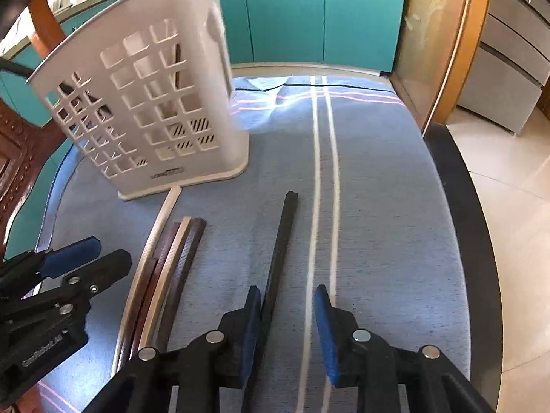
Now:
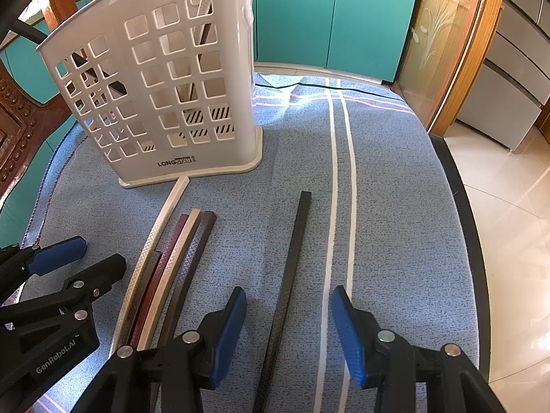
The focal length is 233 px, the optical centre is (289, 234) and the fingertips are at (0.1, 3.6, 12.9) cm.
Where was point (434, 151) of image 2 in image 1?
[423, 142]
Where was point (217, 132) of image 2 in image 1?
[201, 143]
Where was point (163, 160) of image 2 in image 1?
[155, 173]
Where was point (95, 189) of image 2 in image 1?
[97, 203]
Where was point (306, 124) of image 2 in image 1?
[292, 125]
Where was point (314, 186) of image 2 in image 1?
[299, 186]
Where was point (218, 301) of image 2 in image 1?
[209, 302]
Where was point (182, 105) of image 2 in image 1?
[165, 122]
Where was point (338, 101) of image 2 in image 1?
[322, 99]
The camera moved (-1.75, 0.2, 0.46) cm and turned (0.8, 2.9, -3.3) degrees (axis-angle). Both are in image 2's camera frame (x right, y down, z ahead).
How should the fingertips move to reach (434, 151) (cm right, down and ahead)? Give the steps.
Same point in image 1: (423, 142)
Lens distortion: too large to triangulate
Estimated depth: about 16.9 cm
Right of the camera: about 12.9 cm
Down from the camera: about -7.4 cm
From the fingertips = (right, down, depth) - fingertips = (12.9, -7.4, 16.9) - (0.1, 3.6, 12.9) = (12.8, -11.0, 4.0) cm
Between the fingers? no
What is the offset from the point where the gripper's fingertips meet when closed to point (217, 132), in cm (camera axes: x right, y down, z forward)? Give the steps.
Same point in image 1: (201, 143)
Lens distortion: too large to triangulate
Estimated depth: about 13.9 cm
Right of the camera: about -4.8 cm
Down from the camera: about -6.8 cm
From the fingertips = (right, down, depth) - fingertips = (-4.8, -6.8, 13.9) - (0.1, 3.6, 12.9) = (-4.9, -10.4, 1.0) cm
Between the fingers? no
